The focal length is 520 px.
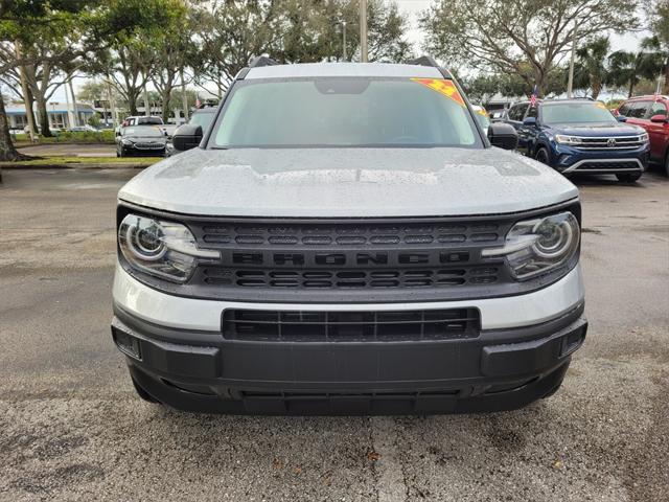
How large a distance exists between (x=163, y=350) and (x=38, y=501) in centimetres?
88

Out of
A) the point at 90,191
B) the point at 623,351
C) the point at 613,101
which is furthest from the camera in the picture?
the point at 613,101

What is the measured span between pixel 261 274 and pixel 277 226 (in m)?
0.18

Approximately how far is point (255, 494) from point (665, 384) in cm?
237

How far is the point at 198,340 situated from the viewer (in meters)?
1.80

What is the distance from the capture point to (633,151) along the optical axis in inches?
409

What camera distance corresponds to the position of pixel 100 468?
7.38 ft

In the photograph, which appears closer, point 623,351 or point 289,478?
point 289,478

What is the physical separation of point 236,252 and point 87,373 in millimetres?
1878

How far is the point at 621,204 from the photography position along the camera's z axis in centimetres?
904

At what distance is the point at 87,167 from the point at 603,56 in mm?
45416

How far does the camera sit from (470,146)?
2.92m

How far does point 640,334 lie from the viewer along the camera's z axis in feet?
11.9

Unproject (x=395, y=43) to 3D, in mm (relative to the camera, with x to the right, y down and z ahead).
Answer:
(4122, -13986, 34719)

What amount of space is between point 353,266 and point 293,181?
46cm

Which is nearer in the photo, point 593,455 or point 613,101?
point 593,455

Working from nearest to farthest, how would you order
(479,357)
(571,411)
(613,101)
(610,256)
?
(479,357)
(571,411)
(610,256)
(613,101)

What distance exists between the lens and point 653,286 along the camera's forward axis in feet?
15.3

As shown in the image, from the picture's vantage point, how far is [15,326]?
12.5 feet

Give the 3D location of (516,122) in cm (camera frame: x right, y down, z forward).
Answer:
(474, -333, 1339)

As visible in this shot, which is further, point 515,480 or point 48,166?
point 48,166

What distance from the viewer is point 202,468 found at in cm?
224

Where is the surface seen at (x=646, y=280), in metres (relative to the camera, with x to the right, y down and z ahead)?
(2.91, 0.28, 4.80)
